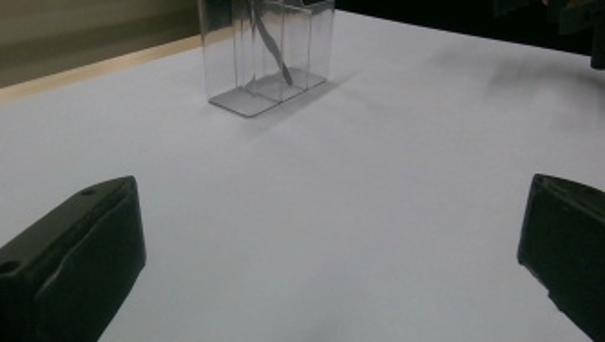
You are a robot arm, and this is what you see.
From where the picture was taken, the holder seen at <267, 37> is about 321 millimetres away.
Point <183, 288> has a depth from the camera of 194 millimetres.
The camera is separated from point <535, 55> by 535 millimetres.
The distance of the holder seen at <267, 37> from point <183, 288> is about 213 millimetres.
